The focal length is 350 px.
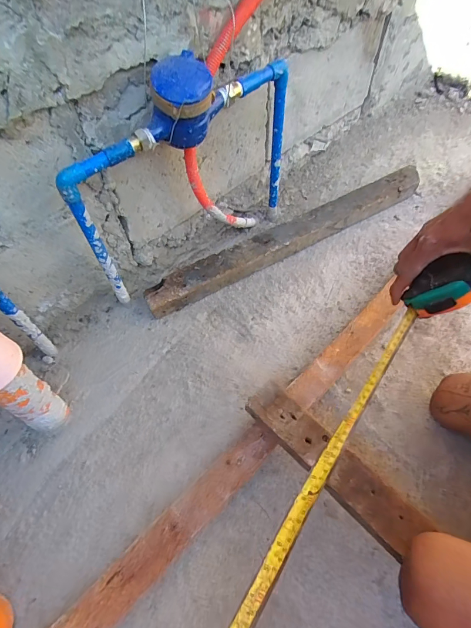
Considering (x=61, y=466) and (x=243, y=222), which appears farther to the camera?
(x=243, y=222)

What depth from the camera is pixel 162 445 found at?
0.58 metres

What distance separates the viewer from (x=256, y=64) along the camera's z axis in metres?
0.65

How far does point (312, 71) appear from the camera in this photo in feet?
2.51

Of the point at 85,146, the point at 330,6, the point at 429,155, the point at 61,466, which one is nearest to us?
the point at 85,146

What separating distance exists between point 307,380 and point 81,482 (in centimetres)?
40.5

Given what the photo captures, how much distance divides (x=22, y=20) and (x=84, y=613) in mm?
694

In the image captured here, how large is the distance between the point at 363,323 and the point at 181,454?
40.7cm

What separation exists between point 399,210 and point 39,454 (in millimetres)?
937

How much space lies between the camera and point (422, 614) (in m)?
0.31

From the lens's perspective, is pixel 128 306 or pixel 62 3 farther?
pixel 128 306

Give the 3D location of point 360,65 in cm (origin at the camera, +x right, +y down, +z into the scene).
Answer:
(31.1, -61.5, 88.4)

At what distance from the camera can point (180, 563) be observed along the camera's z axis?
48.9 cm

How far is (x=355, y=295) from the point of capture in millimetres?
746

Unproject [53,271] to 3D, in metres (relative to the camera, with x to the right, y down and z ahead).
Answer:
(-0.310, -0.071, 0.594)

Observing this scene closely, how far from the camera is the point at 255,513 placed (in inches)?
20.58

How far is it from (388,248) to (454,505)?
53.4cm

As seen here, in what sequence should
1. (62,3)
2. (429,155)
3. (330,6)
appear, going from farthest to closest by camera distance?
(429,155) → (330,6) → (62,3)

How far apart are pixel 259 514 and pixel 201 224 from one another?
59.4cm

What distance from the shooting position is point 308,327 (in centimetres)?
70.1

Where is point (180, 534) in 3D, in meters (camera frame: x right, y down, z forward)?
(-0.077, 0.308, 0.471)

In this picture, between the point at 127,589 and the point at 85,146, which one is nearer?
the point at 127,589

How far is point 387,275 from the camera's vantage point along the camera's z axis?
0.77 meters
